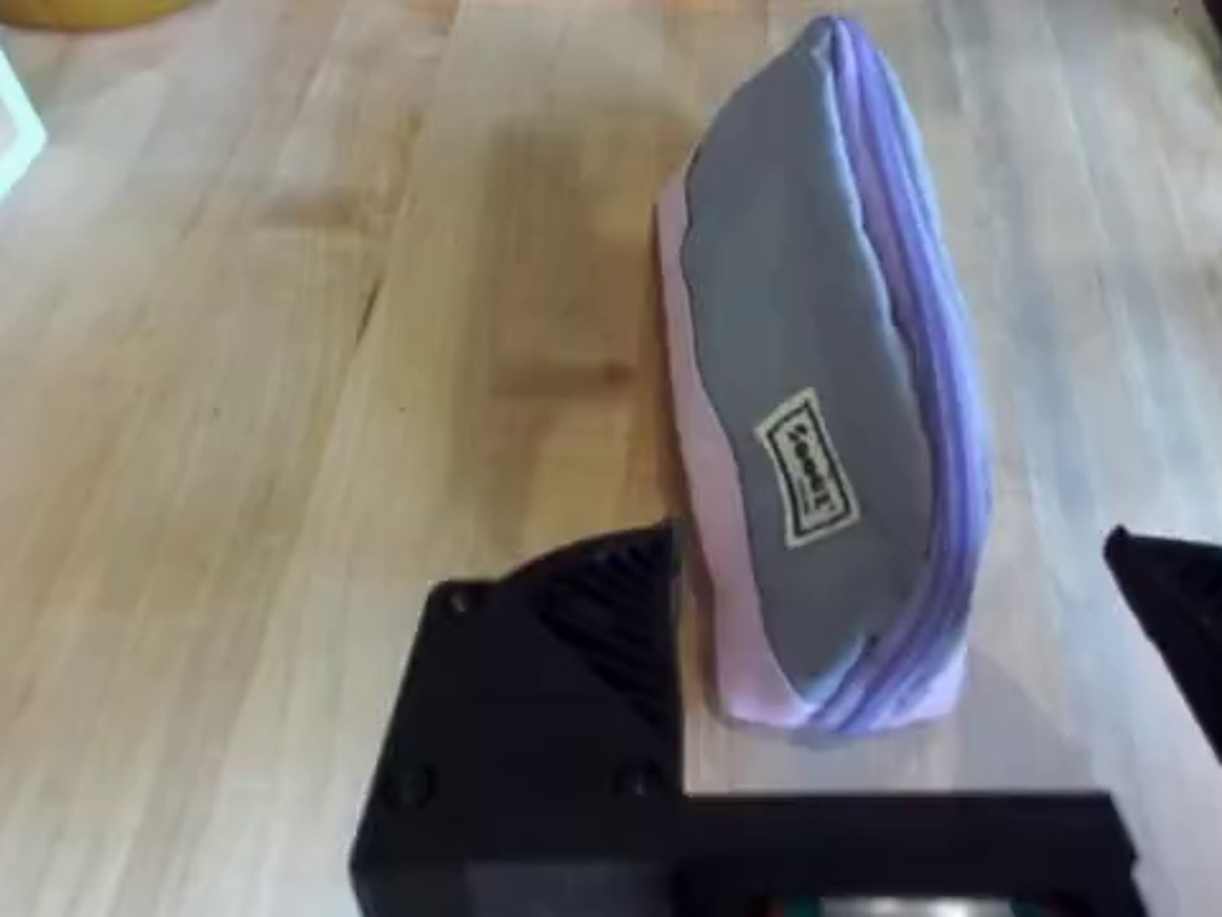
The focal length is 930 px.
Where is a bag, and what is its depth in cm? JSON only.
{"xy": [831, 419], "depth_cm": 22.0}
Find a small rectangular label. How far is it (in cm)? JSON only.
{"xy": [818, 495], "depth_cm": 22.1}
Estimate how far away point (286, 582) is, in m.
0.256
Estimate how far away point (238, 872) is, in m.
0.221
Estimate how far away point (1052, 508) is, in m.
0.305
